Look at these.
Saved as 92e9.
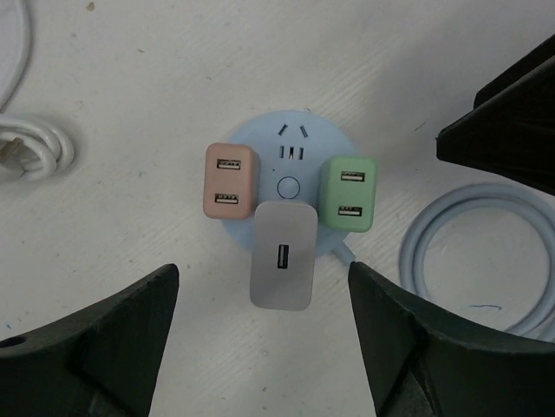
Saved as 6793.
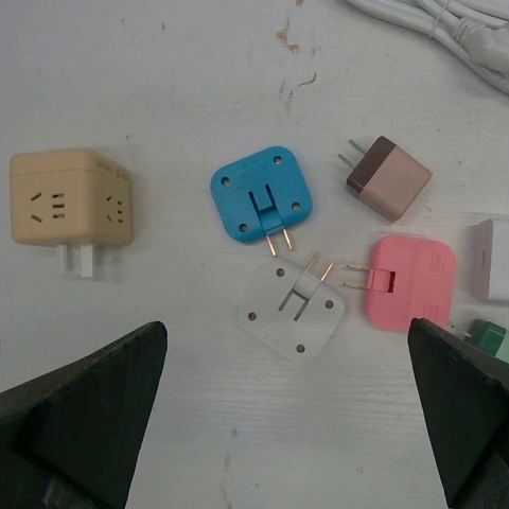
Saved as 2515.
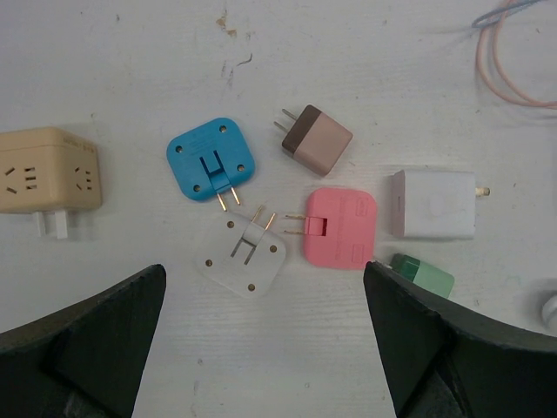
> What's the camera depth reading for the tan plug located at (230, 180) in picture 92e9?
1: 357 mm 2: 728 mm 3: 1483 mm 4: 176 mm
4: 176 mm
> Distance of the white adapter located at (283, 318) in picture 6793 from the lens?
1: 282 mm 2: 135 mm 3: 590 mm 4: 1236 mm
1: 282 mm
